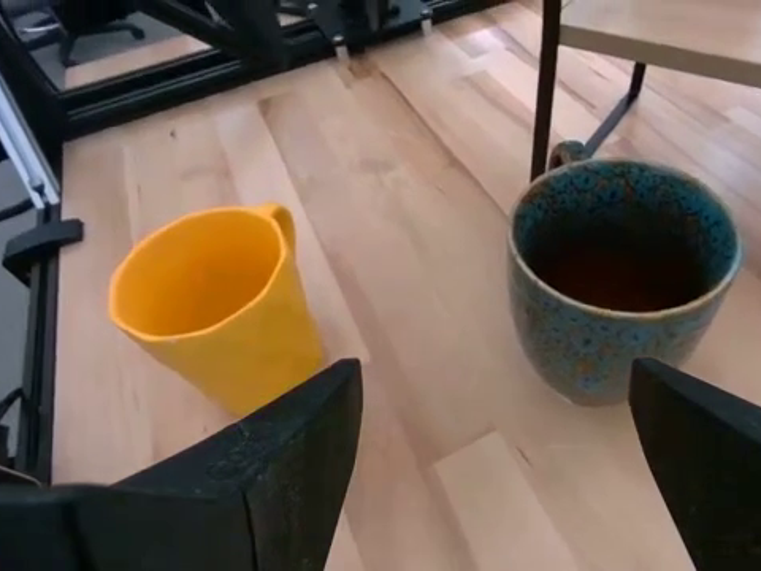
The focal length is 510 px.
- For a 7 centimeters opening, is the dark teal-glazed mug narrow enough?
Options: No | Yes
- No
- Distance of the dark teal-glazed mug from the lens?
Options: 28.8 centimeters | 40.9 centimeters
- 28.8 centimeters
